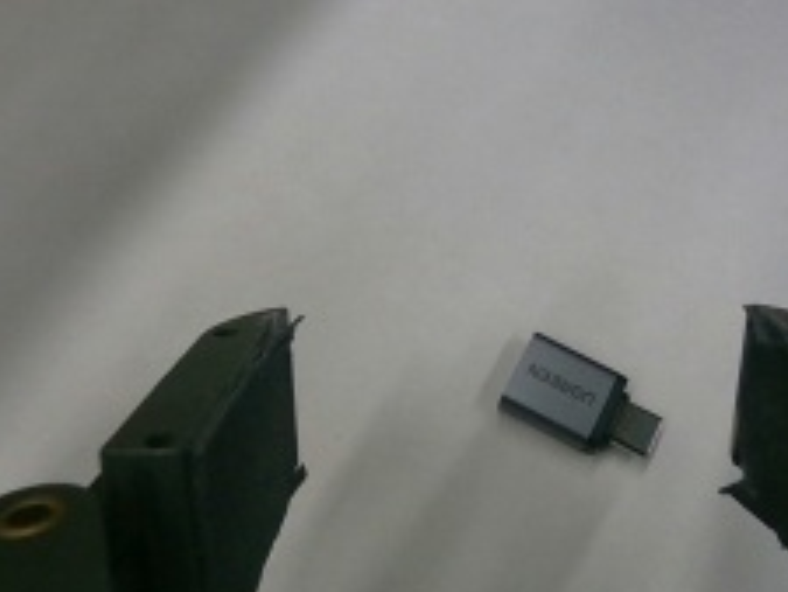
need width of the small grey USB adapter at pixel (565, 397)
Approximately 1.4 cm.
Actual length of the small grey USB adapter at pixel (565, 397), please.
It's about 2.7 cm long.
